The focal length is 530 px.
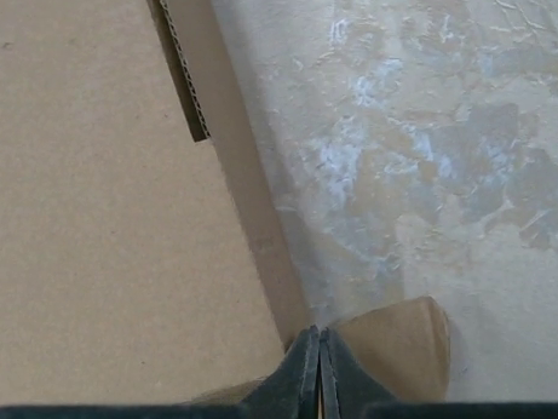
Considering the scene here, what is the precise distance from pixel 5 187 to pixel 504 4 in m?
0.19

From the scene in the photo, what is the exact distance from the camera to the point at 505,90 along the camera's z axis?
0.18 m

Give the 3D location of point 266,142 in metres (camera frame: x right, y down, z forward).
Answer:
(-0.004, -0.024, 0.194)

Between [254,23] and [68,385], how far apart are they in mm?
146

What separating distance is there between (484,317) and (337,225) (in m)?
0.06

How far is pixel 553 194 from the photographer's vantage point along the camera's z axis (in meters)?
0.18

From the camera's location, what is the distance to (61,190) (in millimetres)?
194

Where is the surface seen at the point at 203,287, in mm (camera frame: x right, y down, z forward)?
(-25, 27, 183)

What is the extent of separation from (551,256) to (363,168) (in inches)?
2.92

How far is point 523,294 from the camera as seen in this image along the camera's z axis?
180mm

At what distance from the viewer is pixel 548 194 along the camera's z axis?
0.18m

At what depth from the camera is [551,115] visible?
0.595 feet

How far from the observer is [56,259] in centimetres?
19.3

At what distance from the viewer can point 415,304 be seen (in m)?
0.18

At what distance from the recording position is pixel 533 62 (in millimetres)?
183

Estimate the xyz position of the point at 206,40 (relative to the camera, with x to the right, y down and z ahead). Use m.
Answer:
(-0.025, -0.060, 0.193)

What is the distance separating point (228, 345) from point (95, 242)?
0.06 m

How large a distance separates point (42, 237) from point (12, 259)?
14 mm
